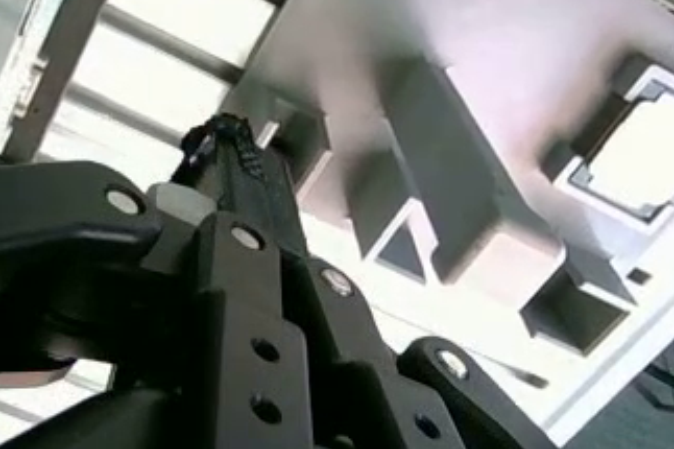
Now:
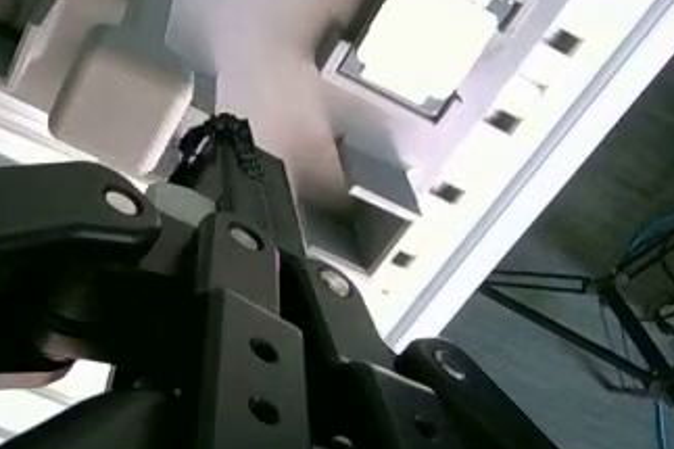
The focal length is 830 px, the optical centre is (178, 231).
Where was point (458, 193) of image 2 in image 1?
[646, 276]
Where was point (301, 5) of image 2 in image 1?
[537, 122]
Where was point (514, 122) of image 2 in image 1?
out of view
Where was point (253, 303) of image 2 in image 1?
on the gripper
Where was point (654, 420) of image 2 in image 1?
out of view
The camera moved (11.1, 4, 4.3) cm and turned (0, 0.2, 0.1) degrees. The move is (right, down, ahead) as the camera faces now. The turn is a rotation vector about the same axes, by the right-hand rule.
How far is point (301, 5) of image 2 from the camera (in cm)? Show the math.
In image 1: (537, 122)
Lens distortion: small
With the camera's turn undone = (537, 122) rotated by (0, -0.2, -0.1) degrees = (533, 122)
Parallax in x = 533 - 301 = 232 px
Pixels from centre = 533 - 178 = 355 px
Depth = (focal length · move right - pixels from centre · move ahead) / parallax = (830 · 11.1 - 355 · 4.3) / 232 = (9213 - 1526.5) / 232 = 7686.5 / 232 = 33.1 cm
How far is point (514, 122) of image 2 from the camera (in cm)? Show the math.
In image 1: out of view, so can't triangulate
Estimated depth ≈ 35.8 cm
